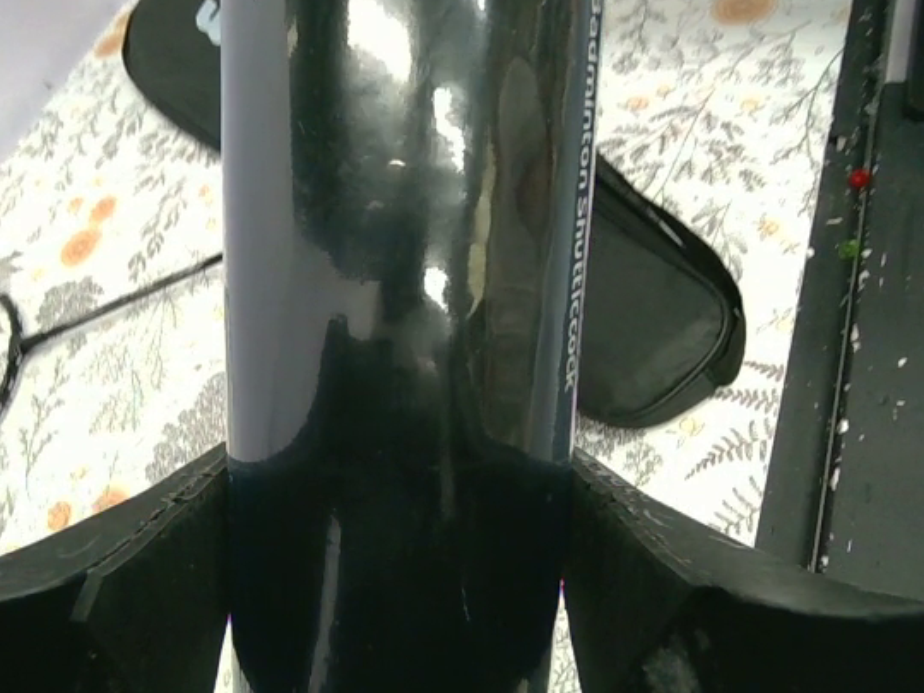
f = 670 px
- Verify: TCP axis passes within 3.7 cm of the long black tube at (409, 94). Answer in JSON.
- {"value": false}
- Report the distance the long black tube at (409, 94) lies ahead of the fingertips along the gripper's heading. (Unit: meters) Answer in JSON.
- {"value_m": 0.006}
